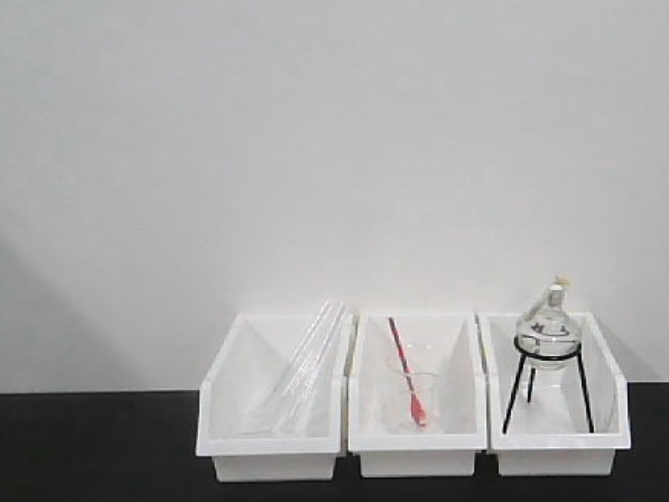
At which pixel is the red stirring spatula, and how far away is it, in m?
(419, 416), 0.955 m
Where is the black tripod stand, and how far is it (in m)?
(523, 358), 1.017 m
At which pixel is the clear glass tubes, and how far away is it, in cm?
(275, 412), 97.5 cm
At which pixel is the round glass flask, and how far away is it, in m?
(548, 336), 0.926 m
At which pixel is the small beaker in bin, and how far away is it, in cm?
(430, 393), 99.4 cm
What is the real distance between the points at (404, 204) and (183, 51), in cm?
31.2
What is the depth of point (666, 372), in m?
1.06
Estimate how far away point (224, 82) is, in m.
0.89
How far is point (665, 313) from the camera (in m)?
1.03
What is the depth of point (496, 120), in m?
0.92
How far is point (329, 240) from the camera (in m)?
0.97
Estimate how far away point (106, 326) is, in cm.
101.7
